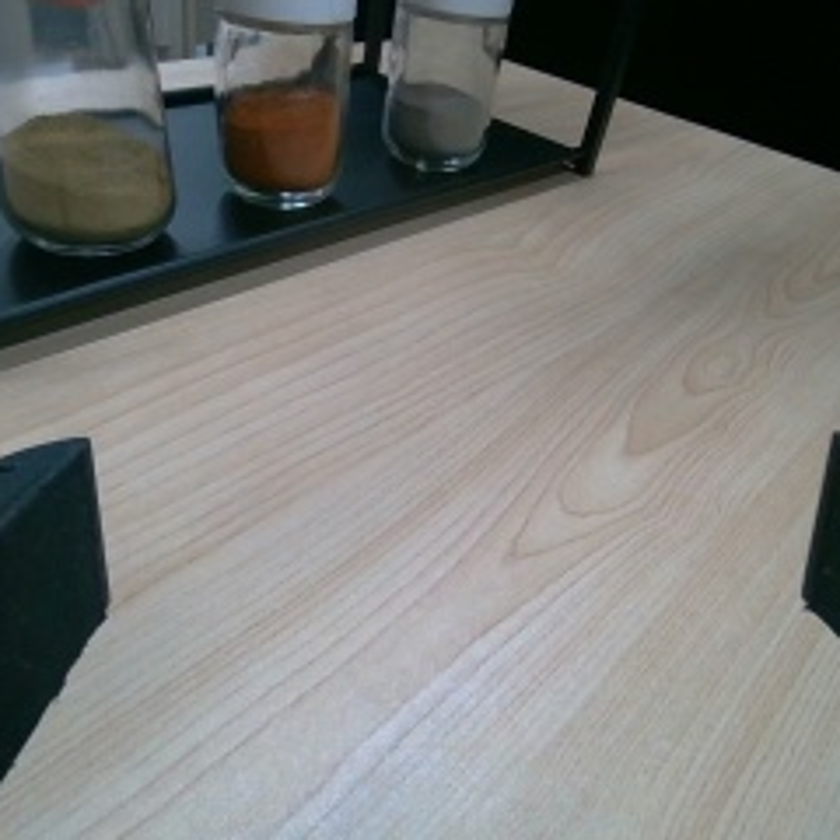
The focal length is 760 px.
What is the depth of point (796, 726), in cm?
18.5
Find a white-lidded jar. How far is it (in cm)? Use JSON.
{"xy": [449, 36], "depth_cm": 38.4}
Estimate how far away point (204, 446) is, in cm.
23.6
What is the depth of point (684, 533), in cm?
23.5
